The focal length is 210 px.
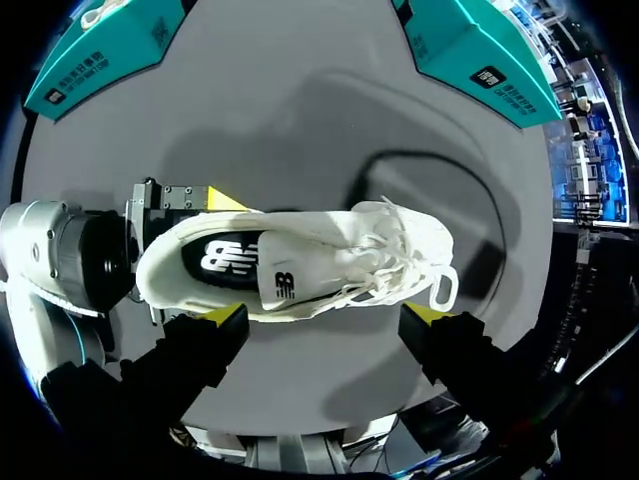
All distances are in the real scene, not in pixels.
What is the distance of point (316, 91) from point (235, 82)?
0.10 metres

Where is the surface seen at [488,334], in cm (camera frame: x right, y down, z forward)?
(36.4, 23.1, 31.8)

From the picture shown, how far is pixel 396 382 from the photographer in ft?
0.89

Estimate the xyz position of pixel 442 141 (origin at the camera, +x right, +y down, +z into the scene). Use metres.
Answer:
(0.174, -0.130, 0.256)

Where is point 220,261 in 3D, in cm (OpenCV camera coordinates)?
(-9.1, 2.8, 16.9)

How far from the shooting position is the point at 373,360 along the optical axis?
0.26 m

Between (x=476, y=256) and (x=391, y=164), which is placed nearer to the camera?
(x=391, y=164)

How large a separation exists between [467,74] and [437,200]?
0.734ft

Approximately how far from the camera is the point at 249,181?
21.0cm

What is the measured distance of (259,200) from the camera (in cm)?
21.4

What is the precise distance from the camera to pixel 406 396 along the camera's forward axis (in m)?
0.28

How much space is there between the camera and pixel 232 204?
16.9cm

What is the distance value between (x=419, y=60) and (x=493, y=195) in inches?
10.34

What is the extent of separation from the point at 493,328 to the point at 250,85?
62.3cm

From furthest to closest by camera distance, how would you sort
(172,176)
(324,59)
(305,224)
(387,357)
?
(387,357)
(324,59)
(172,176)
(305,224)

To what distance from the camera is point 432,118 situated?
251 mm

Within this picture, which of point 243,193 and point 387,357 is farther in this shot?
point 387,357

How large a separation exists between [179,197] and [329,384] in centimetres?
29.8

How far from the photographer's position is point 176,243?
0.362 ft

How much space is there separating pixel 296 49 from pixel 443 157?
25.6cm

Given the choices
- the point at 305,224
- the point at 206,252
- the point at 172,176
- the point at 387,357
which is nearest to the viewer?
the point at 305,224

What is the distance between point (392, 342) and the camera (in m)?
0.26

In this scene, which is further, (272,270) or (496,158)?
(496,158)
